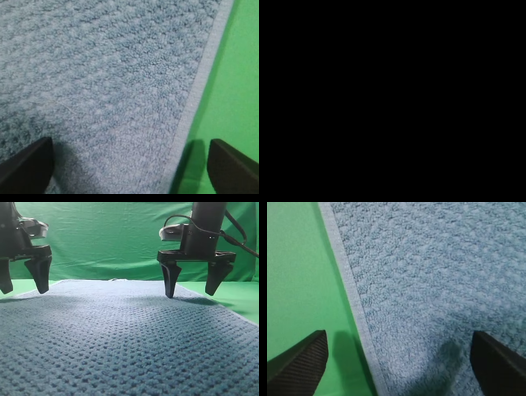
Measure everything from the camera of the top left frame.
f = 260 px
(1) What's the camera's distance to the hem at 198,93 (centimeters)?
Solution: Approximately 14.0cm.
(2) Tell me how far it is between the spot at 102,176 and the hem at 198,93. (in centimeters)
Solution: Approximately 6.9cm.
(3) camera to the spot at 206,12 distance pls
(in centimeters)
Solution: Approximately 13.8cm.
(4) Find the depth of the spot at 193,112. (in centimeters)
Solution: Approximately 14.1cm.
